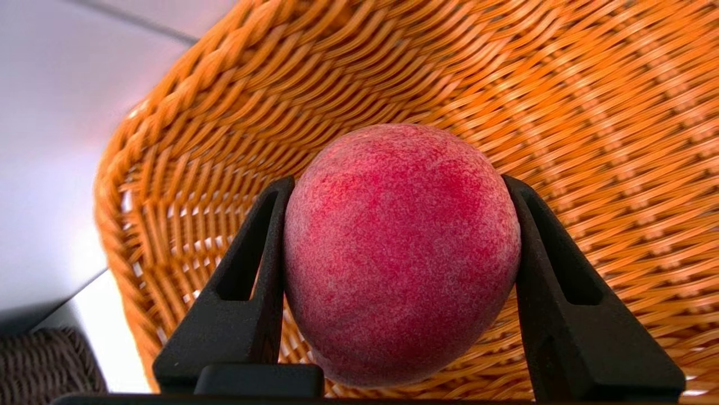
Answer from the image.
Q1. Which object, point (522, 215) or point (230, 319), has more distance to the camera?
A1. point (522, 215)

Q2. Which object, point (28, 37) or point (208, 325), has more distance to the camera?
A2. point (28, 37)

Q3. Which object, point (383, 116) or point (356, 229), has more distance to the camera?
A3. point (383, 116)

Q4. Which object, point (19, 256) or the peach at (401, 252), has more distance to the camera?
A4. point (19, 256)

